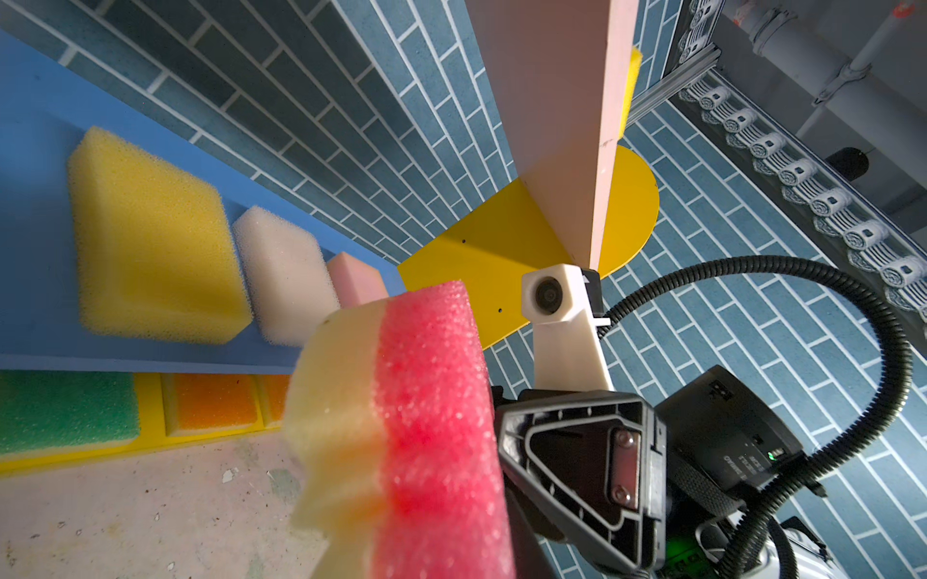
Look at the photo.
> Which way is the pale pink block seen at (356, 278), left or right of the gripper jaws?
Left
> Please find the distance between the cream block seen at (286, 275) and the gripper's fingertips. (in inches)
8.8 inches
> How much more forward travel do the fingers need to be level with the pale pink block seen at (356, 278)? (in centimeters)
27.4 centimeters
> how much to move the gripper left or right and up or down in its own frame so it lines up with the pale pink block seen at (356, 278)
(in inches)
Left 3.9 inches / down 1.4 inches
